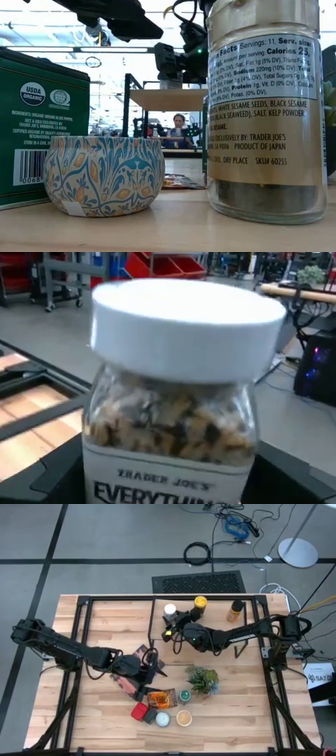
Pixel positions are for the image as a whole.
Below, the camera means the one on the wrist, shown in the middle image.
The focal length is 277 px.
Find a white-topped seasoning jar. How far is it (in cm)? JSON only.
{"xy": [173, 399], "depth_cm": 6.2}
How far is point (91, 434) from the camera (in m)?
0.068
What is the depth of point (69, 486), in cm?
6.8
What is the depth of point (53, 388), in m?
0.524
